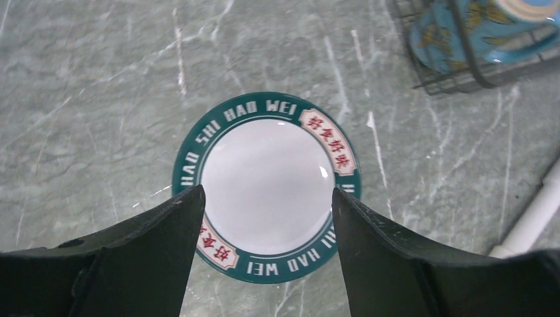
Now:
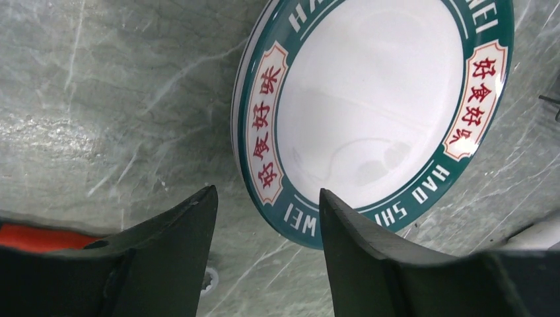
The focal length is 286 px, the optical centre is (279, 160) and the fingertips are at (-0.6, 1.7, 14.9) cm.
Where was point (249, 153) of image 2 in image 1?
[201, 248]
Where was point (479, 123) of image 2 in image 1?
[344, 147]
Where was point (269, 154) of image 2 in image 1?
[217, 242]
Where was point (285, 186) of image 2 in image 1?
[240, 254]
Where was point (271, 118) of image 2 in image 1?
[207, 226]
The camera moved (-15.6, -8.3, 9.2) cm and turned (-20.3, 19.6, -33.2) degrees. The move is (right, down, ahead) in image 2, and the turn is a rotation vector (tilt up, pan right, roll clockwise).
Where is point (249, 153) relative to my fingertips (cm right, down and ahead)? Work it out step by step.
Same point in image 1: (201, 248)
Lens distortion: small
Without the rotation = (201, 248) rotated by (20.3, -19.6, 33.2) degrees = (74, 57)
Shift in x = 74 - 249 = -175 px
Pixels from centre = 74 - 279 = -205 px
Depth = (focal length * move right - pixels from centre * move ahead) / shift = (286 * (-15.6) - (-205) * 9.2) / (-175) = (-4461.6 - (-1886)) / (-175) = -2575.6 / (-175) = 14.7 cm
Right of the camera = (x - centre x) * depth / focal length = (249 - 279) * 14.7 / 286 = -1.5 cm
Down from the camera = (y - centre y) * depth / focal length = (153 - 160) * 14.7 / 286 = -0.4 cm
Offset = (right, down, depth) - fingertips = (-1.5, -0.4, 14.7) - (-0.6, 1.7, 14.9) = (-0.9, -2.1, -0.2) cm
Between the fingers? maybe
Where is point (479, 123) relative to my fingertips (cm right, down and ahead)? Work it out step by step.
Same point in image 1: (344, 147)
Lens distortion: small
Without the rotation = (344, 147) rotated by (20.3, -19.6, 33.2) degrees = (277, 58)
Shift in x = 277 - 479 = -202 px
Pixels from centre = 277 - 279 = -2 px
Depth = (focal length * move right - pixels from centre * move ahead) / shift = (286 * (-15.6) - (-2) * 9.2) / (-202) = (-4461.6 - (-18.4)) / (-202) = -4443.2 / (-202) = 22.0 cm
Right of the camera: about 15.6 cm
Down from the camera: about -2.8 cm
Offset = (right, down, depth) - fingertips = (15.6, -2.8, 22.0) - (-0.6, 1.7, 14.9) = (16.2, -4.5, 7.1) cm
Between the fingers? no
